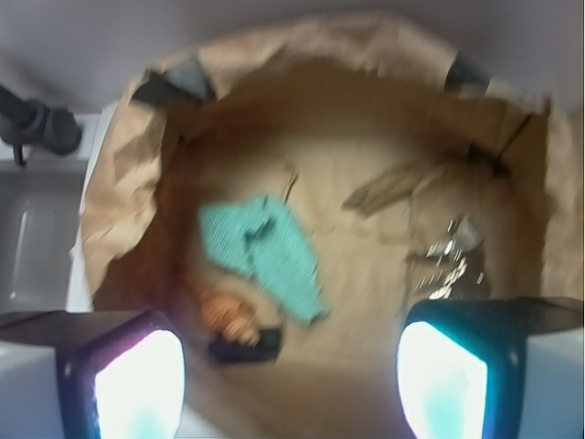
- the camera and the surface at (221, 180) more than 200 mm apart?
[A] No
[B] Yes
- B
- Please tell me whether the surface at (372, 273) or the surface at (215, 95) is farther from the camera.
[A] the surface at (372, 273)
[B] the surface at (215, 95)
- A
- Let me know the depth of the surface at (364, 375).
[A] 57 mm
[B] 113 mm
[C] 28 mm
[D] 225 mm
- D
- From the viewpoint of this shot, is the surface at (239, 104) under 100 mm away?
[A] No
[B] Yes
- A
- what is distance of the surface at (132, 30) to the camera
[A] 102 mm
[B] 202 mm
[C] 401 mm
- B
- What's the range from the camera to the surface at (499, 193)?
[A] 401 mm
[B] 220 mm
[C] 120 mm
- B
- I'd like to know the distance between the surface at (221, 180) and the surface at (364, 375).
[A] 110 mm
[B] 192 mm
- B
